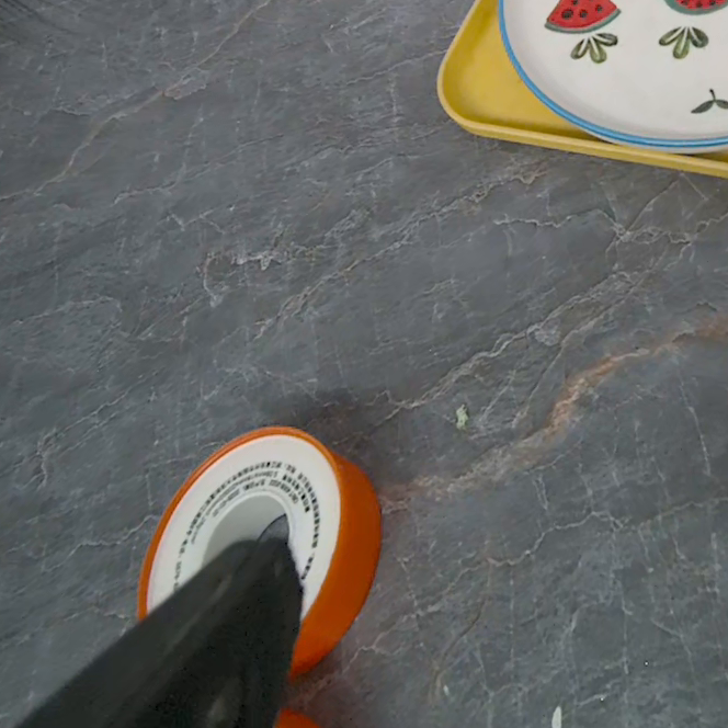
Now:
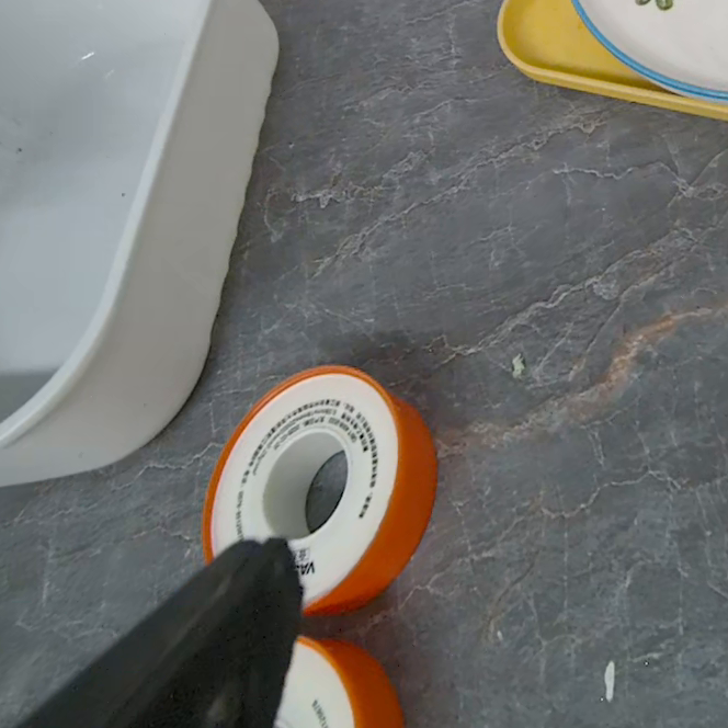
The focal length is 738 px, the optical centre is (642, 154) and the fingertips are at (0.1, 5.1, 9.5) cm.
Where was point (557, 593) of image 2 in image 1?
[503, 642]
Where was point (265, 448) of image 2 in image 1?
[204, 516]
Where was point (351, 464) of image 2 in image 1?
[292, 526]
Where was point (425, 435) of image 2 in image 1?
[369, 493]
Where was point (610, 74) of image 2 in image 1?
[547, 125]
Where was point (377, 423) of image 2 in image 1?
[319, 483]
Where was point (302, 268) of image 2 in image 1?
[242, 331]
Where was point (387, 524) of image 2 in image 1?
[330, 585]
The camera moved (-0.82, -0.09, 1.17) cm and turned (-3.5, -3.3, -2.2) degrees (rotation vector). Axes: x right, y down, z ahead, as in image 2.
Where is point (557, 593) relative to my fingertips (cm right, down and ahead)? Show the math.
Same point in image 1: (503, 642)
Lens distortion: small, but non-square pixels can throw off triangulation
Depth by eye ≈ 22.8 cm
Right of the camera ≈ -2.6 cm
Down from the camera ≈ 12.7 cm
Offset = (right, down, depth) - fingertips = (-2.6, 12.7, 22.8) - (0.1, 5.1, 9.5) = (-2.7, 7.6, 13.3) cm
If I closed now, would that point be between the fingertips? no
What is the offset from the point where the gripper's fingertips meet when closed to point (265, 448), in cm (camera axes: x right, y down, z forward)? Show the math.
Same point in image 1: (204, 516)
Lens distortion: small, but non-square pixels can throw off triangulation
Depth by eye ≈ 25.0 cm
Right of the camera ≈ -12.8 cm
Down from the camera ≈ 9.3 cm
Offset = (right, down, depth) - fingertips = (-12.8, 9.3, 25.0) - (0.1, 5.1, 9.5) = (-12.9, 4.2, 15.5) cm
If I closed now, would that point be between the fingertips? no
